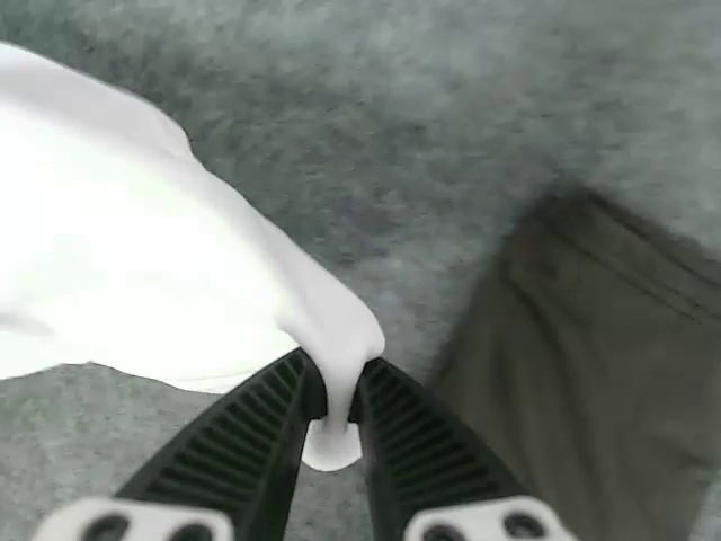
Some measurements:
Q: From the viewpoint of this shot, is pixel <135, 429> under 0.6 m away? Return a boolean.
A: True
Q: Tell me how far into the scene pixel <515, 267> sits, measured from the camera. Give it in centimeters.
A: 23.6 cm.
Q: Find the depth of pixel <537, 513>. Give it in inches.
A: 2.9 in.
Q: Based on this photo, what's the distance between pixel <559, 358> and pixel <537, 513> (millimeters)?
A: 178 mm.
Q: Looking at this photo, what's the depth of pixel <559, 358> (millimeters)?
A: 241 mm.
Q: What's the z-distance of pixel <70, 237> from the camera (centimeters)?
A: 15.7 cm.
